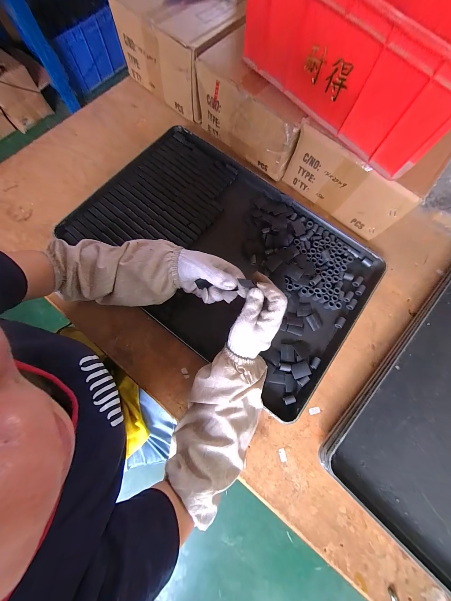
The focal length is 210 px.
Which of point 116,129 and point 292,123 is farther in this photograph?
point 116,129

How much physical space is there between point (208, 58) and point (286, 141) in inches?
9.94

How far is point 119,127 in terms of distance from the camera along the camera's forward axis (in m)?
0.54

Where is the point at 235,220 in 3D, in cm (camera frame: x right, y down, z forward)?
(2.3, -18.0, 48.0)

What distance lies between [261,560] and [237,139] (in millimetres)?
1557

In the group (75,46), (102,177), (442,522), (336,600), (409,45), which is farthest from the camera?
(75,46)

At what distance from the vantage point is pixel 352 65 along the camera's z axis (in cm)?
30.0

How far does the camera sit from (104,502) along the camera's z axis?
0.21 metres

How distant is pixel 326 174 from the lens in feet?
1.41

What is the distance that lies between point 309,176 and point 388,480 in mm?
583

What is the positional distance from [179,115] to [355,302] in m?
0.64

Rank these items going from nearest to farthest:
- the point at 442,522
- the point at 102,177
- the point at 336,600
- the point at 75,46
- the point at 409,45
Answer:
the point at 409,45
the point at 442,522
the point at 102,177
the point at 336,600
the point at 75,46

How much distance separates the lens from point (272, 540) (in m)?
0.94

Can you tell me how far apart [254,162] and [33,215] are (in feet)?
1.68

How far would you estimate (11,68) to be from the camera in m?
1.26

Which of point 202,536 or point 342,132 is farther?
point 202,536

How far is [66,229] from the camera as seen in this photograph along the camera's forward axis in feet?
1.47

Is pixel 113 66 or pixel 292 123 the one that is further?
pixel 113 66

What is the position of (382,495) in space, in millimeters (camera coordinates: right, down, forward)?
(256, 317, 347)

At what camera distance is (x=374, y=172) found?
1.222 ft

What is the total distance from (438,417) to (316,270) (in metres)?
0.34

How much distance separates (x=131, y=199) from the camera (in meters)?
0.47

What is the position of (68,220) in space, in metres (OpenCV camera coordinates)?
(-0.332, -0.169, 0.451)
